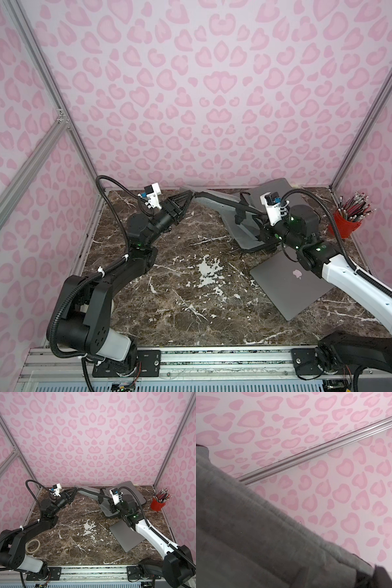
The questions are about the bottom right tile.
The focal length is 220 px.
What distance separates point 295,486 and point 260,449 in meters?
0.207

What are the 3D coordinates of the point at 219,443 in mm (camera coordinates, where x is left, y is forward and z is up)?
(207, 677, 130)

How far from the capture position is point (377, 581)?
85 millimetres

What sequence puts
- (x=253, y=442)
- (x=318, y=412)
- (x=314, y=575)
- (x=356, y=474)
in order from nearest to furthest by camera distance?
(x=314, y=575) < (x=318, y=412) < (x=253, y=442) < (x=356, y=474)

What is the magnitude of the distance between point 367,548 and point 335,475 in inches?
10.97

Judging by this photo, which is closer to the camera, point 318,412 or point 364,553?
point 318,412

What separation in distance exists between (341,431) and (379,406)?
0.556 ft

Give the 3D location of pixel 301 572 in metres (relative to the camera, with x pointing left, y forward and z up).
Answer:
(-0.004, 0.094, -0.030)

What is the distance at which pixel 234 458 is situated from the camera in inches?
30.35

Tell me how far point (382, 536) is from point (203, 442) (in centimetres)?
64.5

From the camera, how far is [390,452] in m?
0.817

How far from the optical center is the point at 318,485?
2.843 feet

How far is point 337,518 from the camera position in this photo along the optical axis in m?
0.828

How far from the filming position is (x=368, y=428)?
2.715 ft

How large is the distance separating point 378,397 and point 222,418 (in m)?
0.487

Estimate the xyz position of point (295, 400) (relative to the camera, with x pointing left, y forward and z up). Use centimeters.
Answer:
(-0.4, 58.5, 23.0)

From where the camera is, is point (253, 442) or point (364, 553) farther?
point (364, 553)

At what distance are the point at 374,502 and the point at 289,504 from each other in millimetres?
331

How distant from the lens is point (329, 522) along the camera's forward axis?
0.833m

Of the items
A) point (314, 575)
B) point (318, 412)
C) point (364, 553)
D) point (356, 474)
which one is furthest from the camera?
point (356, 474)

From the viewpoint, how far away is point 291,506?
878 millimetres

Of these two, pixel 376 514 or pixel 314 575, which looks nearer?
pixel 314 575

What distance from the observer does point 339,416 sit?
714 mm
